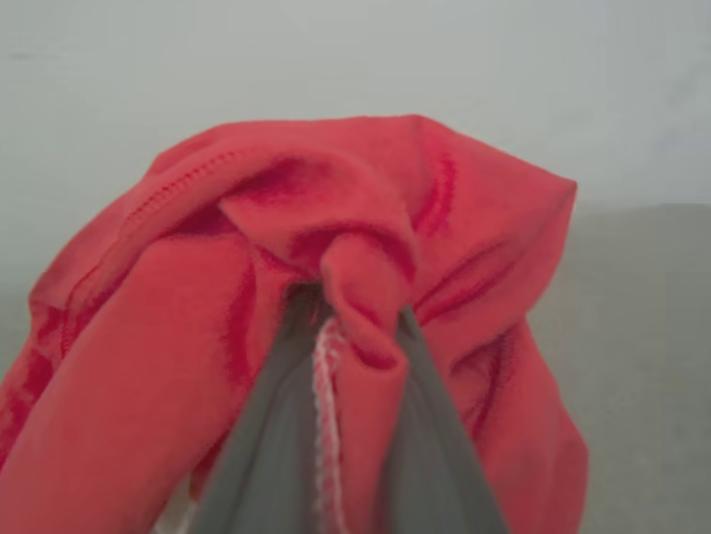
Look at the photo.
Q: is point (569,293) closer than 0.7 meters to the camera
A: Yes
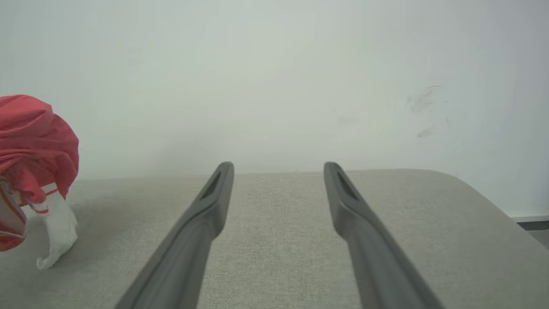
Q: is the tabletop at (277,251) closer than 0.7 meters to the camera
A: Yes
